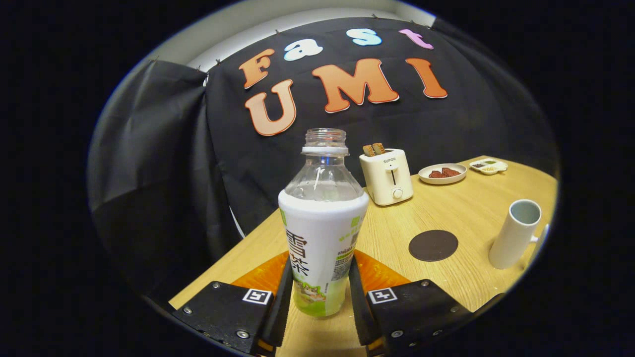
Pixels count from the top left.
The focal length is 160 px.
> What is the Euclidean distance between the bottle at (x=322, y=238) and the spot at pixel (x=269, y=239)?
Approx. 15.4 in.
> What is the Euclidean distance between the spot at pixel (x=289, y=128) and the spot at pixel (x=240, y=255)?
Approx. 24.1 in.
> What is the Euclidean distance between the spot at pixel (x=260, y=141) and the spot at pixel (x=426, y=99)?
Approx. 32.5 in.
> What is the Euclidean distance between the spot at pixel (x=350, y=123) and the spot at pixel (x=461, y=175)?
Approx. 18.9 in.
